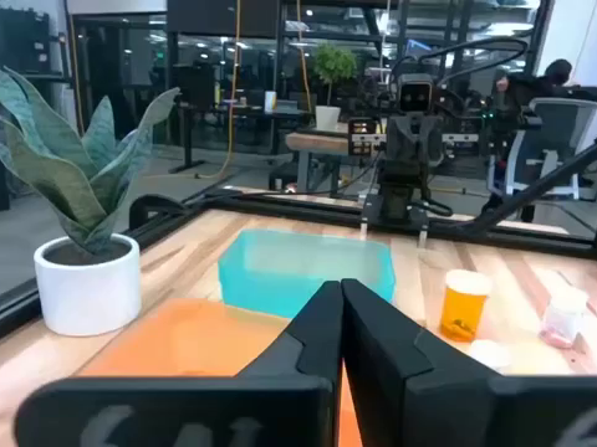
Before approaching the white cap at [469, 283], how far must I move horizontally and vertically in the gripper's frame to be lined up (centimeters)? 16.4 right, 14.2 down
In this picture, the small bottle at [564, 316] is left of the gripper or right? right
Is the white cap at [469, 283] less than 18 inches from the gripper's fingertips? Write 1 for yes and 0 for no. 1
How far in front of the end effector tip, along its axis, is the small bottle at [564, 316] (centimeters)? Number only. 27.0
